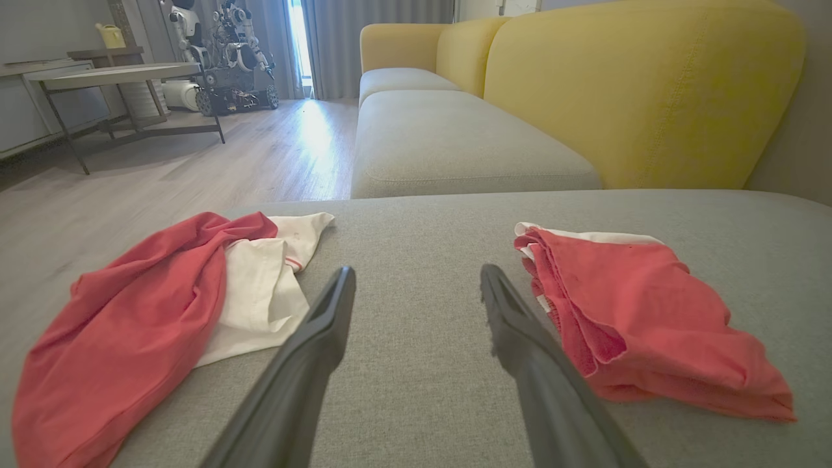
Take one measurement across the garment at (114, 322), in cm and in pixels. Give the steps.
Real size ~ 9.7 cm
Edge pixels: (71, 295), (189, 370)
Apparent size = sqrt((189 - 71)**2 + (370 - 295)**2) = 140 px
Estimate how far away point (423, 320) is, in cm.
26.7
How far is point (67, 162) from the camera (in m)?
1.726
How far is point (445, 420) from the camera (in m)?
0.204
